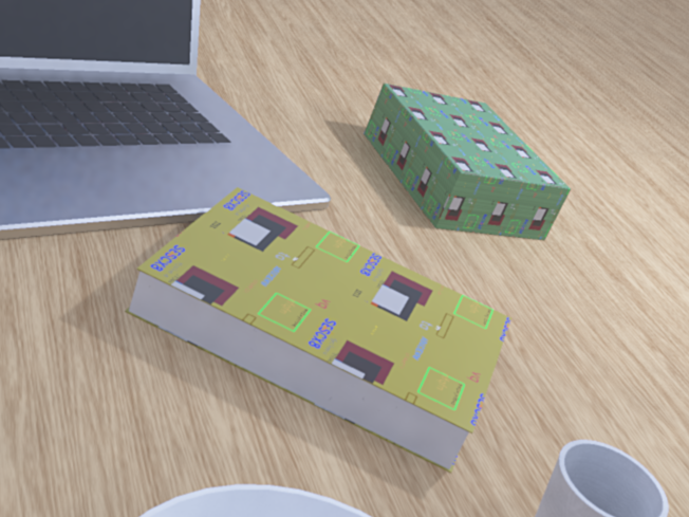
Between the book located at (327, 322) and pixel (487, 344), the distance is 5.0 in.
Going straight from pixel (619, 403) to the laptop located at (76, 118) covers 20.0 in.
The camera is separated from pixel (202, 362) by 25.0 in.
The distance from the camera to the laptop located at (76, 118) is 32.9 in.
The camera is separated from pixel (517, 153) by 38.9 in.
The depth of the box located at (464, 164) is 35.9 in.
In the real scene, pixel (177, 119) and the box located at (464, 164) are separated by 10.6 in, point to point.
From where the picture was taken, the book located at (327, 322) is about 25.9 in away.
